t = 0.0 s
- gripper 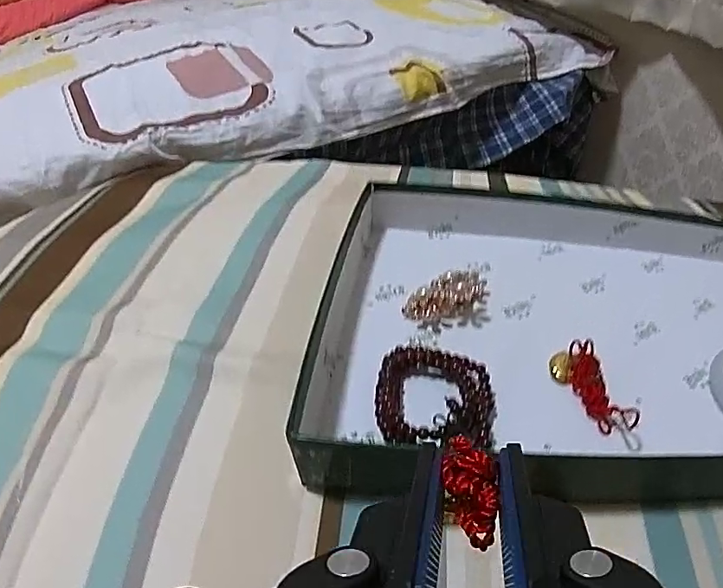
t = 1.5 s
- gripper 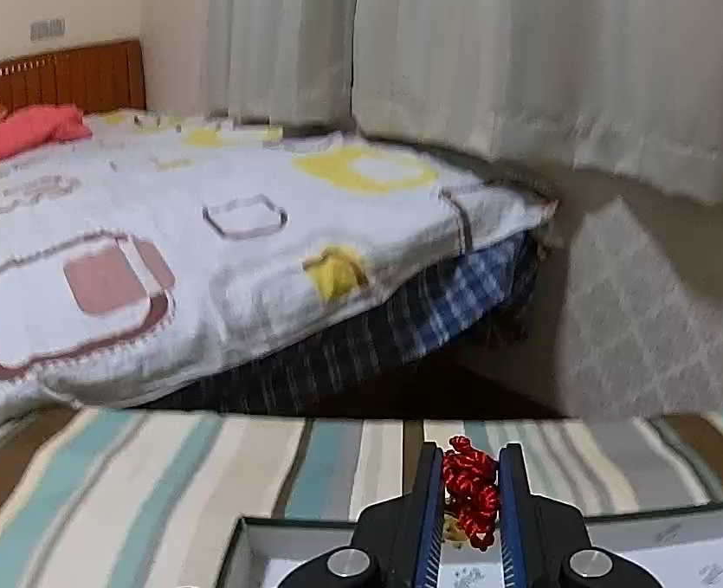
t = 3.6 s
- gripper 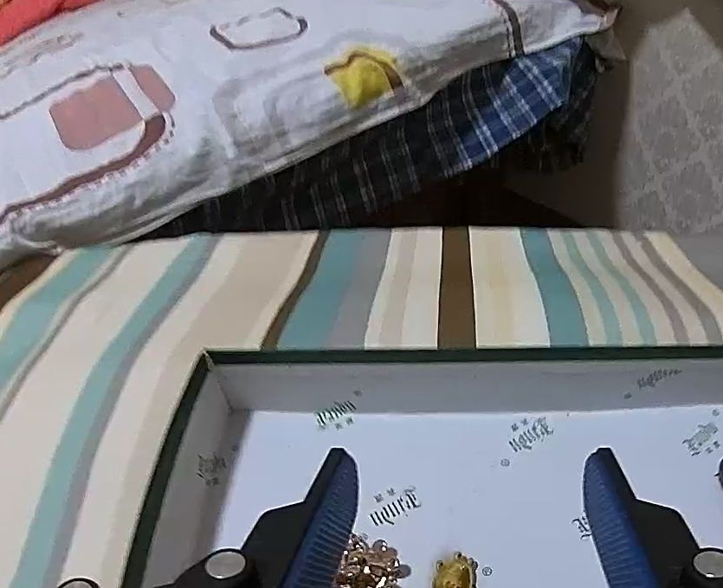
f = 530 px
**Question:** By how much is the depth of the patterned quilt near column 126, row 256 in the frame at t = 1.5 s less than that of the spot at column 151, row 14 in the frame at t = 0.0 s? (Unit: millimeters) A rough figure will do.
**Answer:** 509 mm

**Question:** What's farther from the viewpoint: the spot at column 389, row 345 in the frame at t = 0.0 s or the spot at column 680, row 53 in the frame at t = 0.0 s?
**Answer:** the spot at column 680, row 53 in the frame at t = 0.0 s

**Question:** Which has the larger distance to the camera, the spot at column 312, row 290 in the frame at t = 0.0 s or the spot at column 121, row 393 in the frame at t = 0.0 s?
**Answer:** the spot at column 312, row 290 in the frame at t = 0.0 s

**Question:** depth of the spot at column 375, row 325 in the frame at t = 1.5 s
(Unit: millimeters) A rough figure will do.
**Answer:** about 766 mm

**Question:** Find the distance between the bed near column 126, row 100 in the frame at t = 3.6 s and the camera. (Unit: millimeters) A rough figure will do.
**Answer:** about 503 mm

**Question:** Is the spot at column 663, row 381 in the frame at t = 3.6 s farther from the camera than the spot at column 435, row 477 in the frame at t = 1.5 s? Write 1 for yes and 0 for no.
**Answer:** 1

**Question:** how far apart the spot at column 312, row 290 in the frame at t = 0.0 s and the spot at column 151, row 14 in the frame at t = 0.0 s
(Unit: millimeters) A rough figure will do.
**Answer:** about 1203 mm

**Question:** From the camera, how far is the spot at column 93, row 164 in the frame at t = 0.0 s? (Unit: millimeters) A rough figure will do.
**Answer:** about 492 mm

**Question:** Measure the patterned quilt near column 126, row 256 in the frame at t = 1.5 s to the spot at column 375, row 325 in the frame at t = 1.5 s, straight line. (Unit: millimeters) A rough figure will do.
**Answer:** about 360 mm

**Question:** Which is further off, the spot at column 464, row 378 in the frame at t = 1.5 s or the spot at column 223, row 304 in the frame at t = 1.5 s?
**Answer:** the spot at column 464, row 378 in the frame at t = 1.5 s

